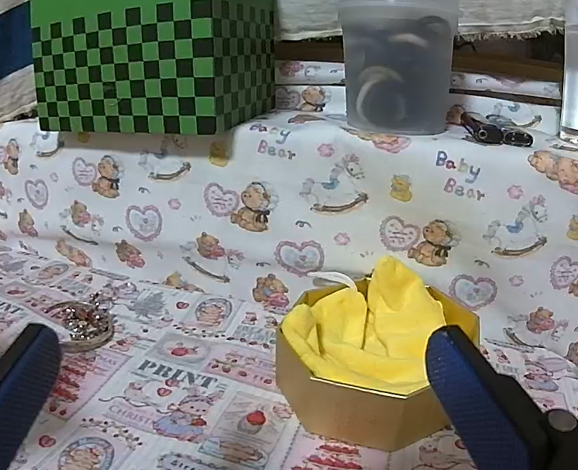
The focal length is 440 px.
Which one is less deep in the scene, point (x=269, y=320) or the gold hexagonal box at (x=354, y=404)?
A: the gold hexagonal box at (x=354, y=404)
B: point (x=269, y=320)

A

Compared to point (x=202, y=432), how much farther from the lens is point (x=190, y=234)?
A: 3.0 centimetres
B: 12.1 centimetres
C: 1.5 centimetres
D: 6.0 centimetres

B

How far is the gold hexagonal box at (x=354, y=404) to point (x=269, y=308)?
A: 9.4 centimetres
B: 14.6 centimetres

B

